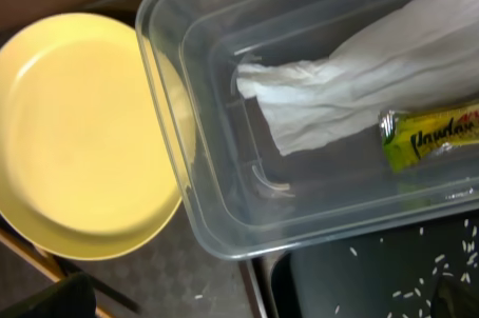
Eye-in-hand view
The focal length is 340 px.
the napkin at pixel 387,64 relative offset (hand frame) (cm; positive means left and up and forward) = (-8.1, 4.8, 15.6)
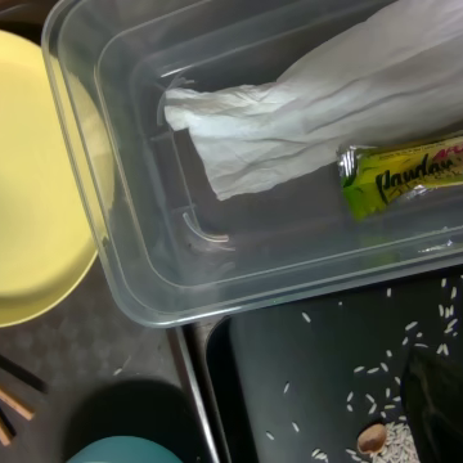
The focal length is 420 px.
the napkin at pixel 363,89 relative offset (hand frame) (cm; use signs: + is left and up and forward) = (-8.9, 4.8, 15.7)
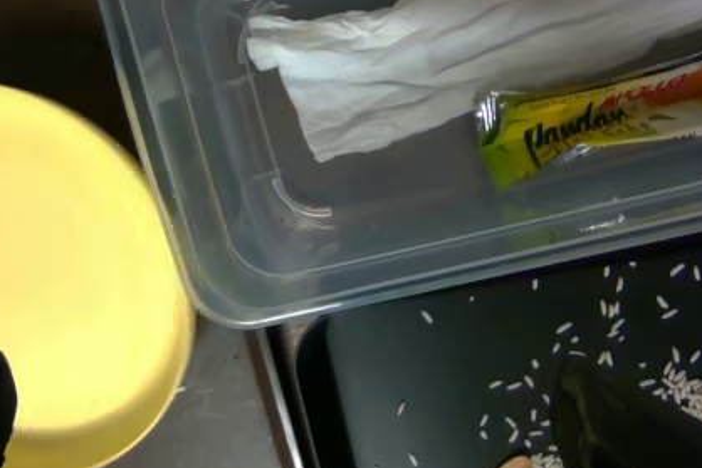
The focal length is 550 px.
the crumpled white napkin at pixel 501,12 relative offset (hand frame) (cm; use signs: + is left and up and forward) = (-8.9, 5.0, 15.6)
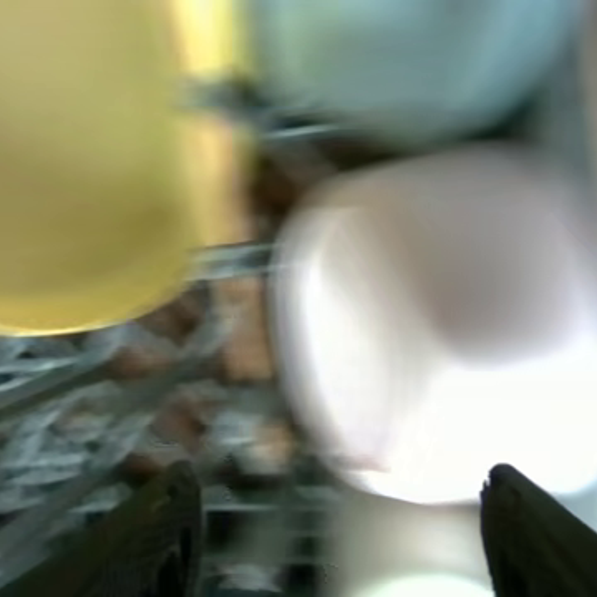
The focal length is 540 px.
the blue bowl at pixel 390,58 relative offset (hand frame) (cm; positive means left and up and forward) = (-2.1, 6.4, 17.9)
